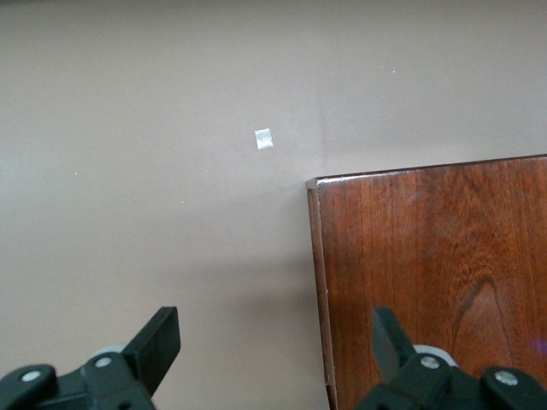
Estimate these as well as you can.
estimated depth of the surface at (458, 207):
31.9 cm
the surface at (149, 137) depth:
53.0 cm
distance camera to the surface at (464, 82):
51.2 cm
